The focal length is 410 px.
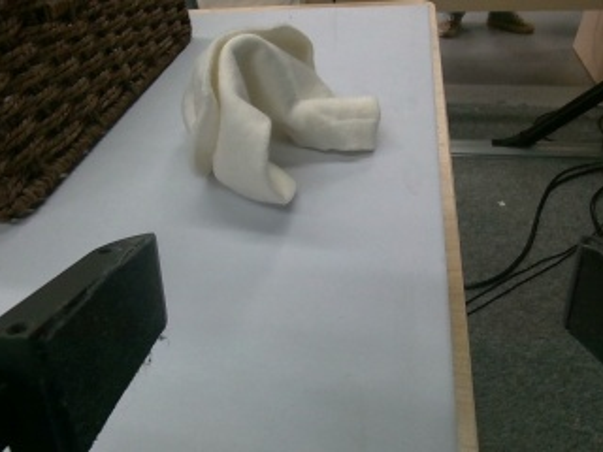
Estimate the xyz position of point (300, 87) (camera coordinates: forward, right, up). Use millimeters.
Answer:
(210, 0, 71)

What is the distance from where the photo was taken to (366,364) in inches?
5.21

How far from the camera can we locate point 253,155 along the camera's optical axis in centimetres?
17.1

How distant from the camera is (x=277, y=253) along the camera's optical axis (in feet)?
0.57

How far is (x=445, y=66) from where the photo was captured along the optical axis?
168.1cm

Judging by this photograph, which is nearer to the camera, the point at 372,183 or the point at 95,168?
the point at 372,183

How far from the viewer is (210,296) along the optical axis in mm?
163

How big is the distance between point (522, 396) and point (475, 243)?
384 millimetres

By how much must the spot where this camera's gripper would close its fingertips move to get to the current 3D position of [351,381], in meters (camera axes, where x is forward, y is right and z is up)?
(0.018, -0.001, -0.043)

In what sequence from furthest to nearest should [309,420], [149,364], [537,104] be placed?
[537,104], [149,364], [309,420]

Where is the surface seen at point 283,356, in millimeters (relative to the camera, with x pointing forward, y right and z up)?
(139, -6, -44)

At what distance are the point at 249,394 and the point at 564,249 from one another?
3.367 ft

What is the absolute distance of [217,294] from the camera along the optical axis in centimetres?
16.3

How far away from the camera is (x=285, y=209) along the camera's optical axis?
193mm

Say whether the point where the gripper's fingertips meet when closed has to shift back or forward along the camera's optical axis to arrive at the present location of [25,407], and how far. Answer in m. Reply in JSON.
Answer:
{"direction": "back", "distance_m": 0.053}

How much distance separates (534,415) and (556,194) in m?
0.63

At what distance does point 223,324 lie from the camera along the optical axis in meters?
0.15

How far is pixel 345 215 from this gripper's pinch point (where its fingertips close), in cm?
7.4

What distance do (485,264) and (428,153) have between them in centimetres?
82.3

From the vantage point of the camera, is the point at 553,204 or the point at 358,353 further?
the point at 553,204

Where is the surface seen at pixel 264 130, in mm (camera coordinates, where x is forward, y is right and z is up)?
(167, -14, 38)

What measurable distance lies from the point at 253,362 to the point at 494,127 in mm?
1394

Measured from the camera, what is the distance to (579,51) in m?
1.58

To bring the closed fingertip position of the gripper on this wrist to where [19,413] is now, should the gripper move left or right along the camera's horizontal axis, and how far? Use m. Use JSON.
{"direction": "left", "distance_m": 0.056}

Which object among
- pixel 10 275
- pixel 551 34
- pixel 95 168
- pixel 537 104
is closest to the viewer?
pixel 10 275

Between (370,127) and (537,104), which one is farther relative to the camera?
(537,104)

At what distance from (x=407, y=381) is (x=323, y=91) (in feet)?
0.53
